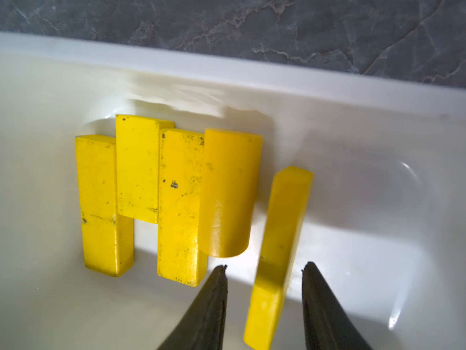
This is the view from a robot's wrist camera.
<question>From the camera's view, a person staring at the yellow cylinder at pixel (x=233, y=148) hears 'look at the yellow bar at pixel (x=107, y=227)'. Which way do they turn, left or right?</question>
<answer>left</answer>
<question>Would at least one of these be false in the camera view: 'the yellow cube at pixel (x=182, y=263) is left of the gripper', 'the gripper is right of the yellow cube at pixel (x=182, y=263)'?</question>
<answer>no</answer>
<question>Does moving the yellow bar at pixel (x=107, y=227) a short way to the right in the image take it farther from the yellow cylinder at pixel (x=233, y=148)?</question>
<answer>no</answer>
